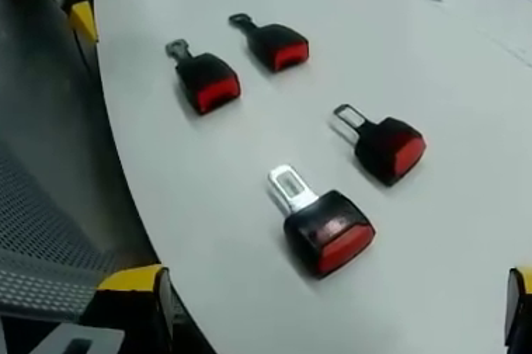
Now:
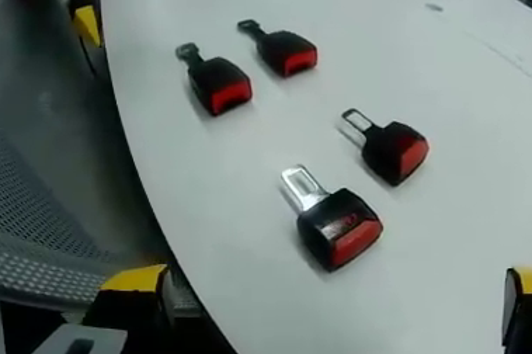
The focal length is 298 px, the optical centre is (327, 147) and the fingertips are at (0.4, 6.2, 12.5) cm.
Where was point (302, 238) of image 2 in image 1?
[290, 243]
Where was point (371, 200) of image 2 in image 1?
[362, 203]
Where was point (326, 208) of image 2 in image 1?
[314, 212]
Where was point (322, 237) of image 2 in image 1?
[309, 244]
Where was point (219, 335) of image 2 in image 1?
[205, 342]
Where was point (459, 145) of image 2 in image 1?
[458, 141]
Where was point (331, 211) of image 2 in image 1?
[320, 215]
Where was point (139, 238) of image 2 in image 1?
[130, 245]
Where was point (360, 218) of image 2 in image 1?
[350, 222]
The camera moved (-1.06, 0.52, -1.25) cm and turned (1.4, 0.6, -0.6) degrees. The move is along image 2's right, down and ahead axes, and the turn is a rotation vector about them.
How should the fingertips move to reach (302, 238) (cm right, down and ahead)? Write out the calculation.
Same point in image 1: (290, 243)
Lens distortion: small
Corrected for the turn = (290, 243) rotated by (-1.4, -0.6, 0.6) degrees = (285, 251)
Parallax in x = 285 - 302 = -17 px
Pixels from centre = 285 - 327 = -42 px
Depth = (focal length × move right - pixels from centre × move ahead) / parallax = (298 × (-1.06) - (-42) × (-1.25)) / (-17) = (-315.88 - 52.5) / (-17) = -368.38 / (-17) = 21.7 cm
Right of the camera ≈ -1.9 cm
Down from the camera ≈ 6.8 cm
Offset = (right, down, depth) - fingertips = (-1.9, 6.8, 21.7) - (0.4, 6.2, 12.5) = (-2.3, 0.6, 9.2) cm
Would the fingertips close on that exact spot? no
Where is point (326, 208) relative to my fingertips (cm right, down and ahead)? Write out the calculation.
Same point in image 1: (314, 212)
Lens distortion: small
Corrected for the turn = (314, 212) rotated by (-1.4, -0.6, 0.6) degrees = (310, 220)
Parallax in x = 310 - 326 = -16 px
Pixels from centre = 310 - 327 = -17 px
Depth = (focal length × move right - pixels from centre × move ahead) / parallax = (298 × (-1.06) - (-17) × (-1.25)) / (-16) = (-315.88 - 21.25) / (-16) = -337.13 / (-16) = 21.1 cm
Right of the camera = (x - centre x) × depth / focal length = (326 - 327) × 21.1 / 298 = -0.1 cm
Down from the camera = (y - centre y) × depth / focal length = (208 - 147) × 21.1 / 298 = 4.3 cm
Offset = (right, down, depth) - fingertips = (-0.1, 4.3, 21.1) - (0.4, 6.2, 12.5) = (-0.5, -1.9, 8.6) cm
Would the fingertips close on that exact spot? no
